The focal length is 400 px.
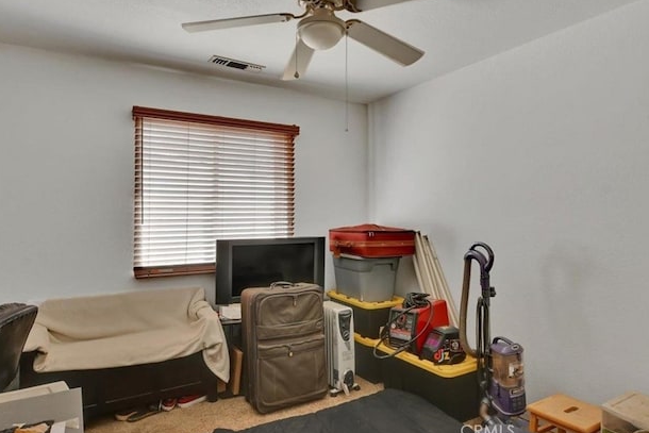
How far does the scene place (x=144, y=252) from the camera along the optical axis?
301 cm

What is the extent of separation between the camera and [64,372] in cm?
227

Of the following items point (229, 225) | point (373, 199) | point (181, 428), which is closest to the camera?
point (181, 428)

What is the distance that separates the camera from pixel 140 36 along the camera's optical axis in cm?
251

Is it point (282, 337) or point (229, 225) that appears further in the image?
point (229, 225)

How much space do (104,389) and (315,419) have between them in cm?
127

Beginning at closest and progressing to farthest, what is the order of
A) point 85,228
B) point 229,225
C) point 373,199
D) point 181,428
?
point 181,428, point 85,228, point 229,225, point 373,199

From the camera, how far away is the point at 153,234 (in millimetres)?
3031

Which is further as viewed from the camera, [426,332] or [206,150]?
[206,150]

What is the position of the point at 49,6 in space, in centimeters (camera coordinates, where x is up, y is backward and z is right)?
(113, -213, -148)

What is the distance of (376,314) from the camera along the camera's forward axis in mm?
3132

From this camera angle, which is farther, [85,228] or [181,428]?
[85,228]

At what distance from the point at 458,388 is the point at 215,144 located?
2.51 metres

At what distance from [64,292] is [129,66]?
169 cm

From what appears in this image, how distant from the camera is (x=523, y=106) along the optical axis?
2645 millimetres

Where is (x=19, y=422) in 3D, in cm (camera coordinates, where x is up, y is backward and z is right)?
(-80, -153, -118)

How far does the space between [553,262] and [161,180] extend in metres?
2.78

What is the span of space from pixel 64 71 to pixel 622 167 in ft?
11.6

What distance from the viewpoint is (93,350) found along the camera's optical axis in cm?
241

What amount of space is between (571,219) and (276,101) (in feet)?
8.09

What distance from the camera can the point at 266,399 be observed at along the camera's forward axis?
8.36 feet

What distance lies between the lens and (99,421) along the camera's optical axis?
2433 millimetres

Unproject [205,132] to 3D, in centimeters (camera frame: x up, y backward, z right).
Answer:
(68, -324, -97)
